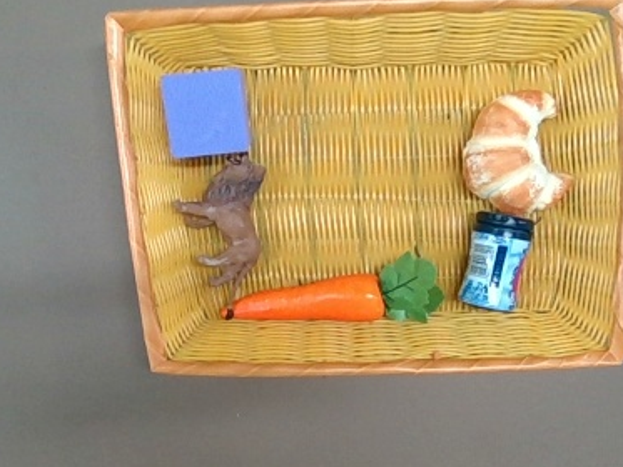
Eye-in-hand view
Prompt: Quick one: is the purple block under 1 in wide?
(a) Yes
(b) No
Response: b

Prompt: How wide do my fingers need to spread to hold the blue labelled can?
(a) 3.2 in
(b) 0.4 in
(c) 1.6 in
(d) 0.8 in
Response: c

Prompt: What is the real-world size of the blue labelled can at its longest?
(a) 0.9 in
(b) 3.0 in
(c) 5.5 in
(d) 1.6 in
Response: b

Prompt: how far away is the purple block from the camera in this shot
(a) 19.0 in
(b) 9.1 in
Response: a

